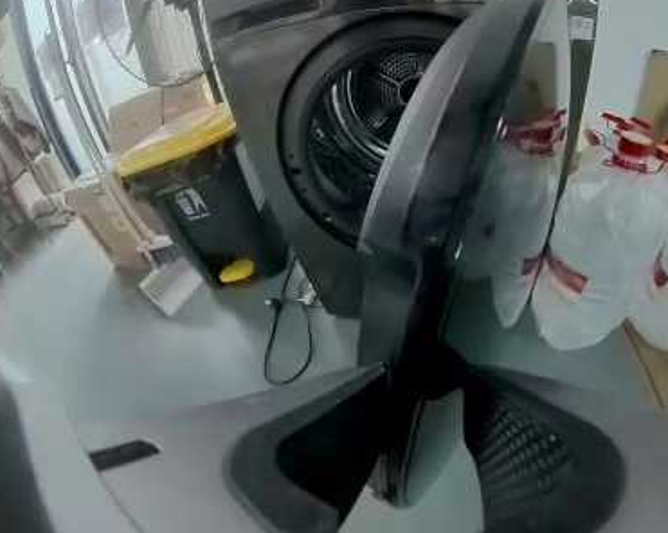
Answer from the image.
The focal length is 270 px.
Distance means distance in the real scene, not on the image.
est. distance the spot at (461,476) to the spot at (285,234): 67.9cm.
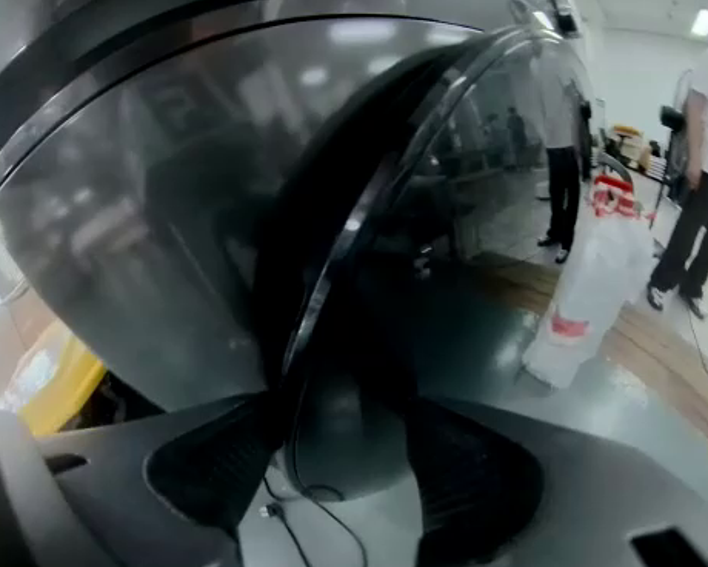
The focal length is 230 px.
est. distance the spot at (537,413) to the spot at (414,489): 40.4cm.
